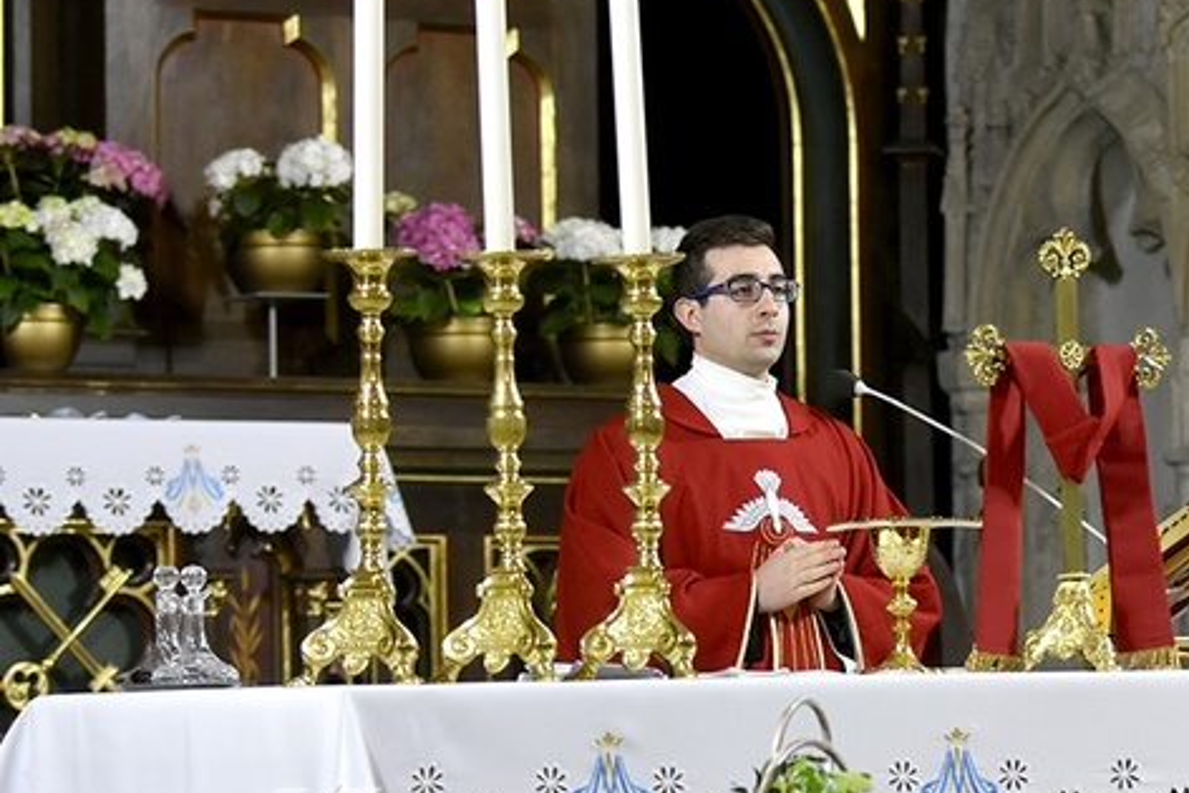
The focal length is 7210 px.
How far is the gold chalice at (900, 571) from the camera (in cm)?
1057.0
